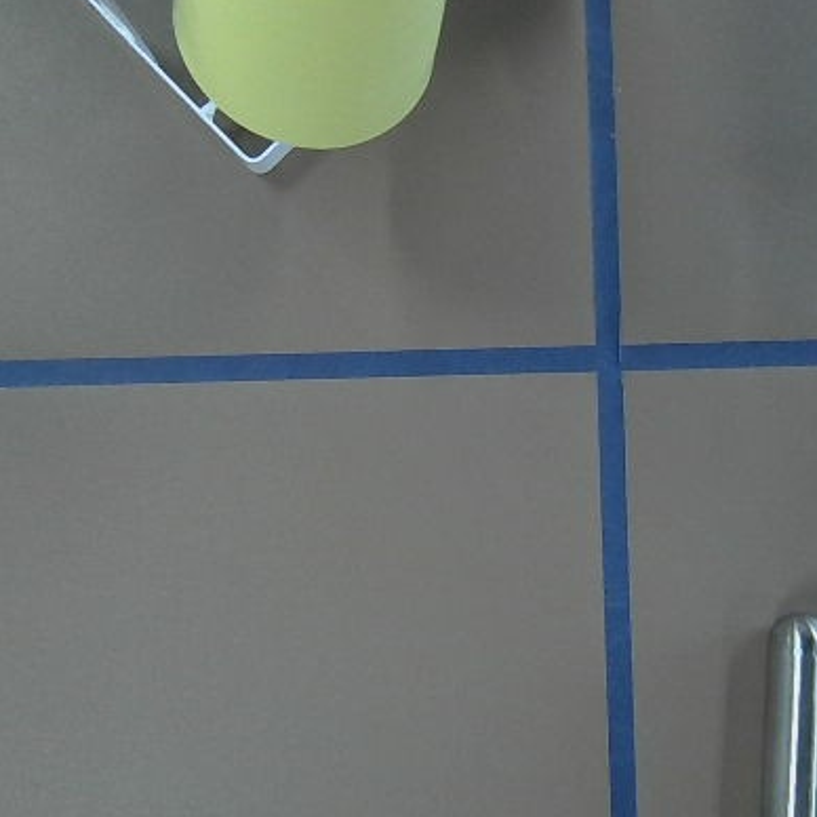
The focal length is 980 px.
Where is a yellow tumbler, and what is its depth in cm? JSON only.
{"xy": [312, 51], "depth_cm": 24.4}
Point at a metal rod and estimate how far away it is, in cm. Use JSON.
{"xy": [794, 809], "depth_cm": 35.3}
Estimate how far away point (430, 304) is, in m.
0.365
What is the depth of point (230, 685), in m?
0.363
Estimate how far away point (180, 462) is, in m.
0.362
